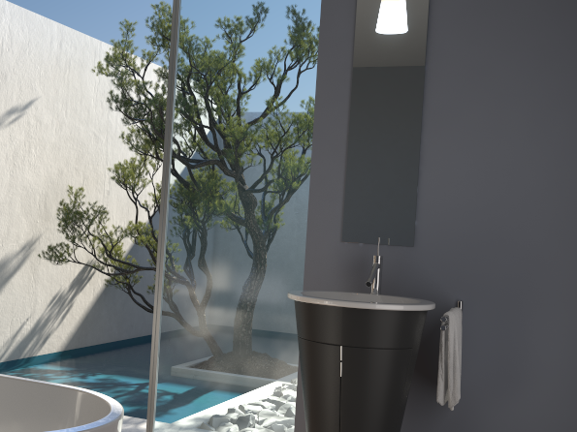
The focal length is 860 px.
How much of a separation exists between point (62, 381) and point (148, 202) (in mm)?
3054

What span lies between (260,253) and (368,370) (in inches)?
46.4

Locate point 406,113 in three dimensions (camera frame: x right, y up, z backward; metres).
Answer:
(0.57, 0.49, -4.22)

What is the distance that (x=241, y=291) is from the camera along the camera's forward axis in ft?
15.1

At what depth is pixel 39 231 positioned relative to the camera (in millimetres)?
7448

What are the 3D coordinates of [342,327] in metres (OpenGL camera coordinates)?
(0.22, -0.46, -3.58)

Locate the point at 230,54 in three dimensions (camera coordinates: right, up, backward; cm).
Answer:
(-32, 88, -468)

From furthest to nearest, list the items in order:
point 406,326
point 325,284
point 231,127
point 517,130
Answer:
point 231,127 → point 325,284 → point 517,130 → point 406,326

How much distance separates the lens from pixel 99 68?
7.82 metres

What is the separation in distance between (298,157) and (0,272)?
354 centimetres

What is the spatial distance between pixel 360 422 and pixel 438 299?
81 centimetres

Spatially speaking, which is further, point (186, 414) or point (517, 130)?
point (186, 414)

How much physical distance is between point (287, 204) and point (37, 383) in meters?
1.87

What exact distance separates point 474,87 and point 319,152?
0.80 meters

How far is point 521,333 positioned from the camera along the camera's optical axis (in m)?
4.02

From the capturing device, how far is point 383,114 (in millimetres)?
4259

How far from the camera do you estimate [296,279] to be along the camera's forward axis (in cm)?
450

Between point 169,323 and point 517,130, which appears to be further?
point 169,323

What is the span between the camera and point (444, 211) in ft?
13.6

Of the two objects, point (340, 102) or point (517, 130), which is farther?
point (340, 102)

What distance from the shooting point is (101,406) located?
284 cm

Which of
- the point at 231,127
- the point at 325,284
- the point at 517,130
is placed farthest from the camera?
the point at 231,127

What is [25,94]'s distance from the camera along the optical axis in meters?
7.17
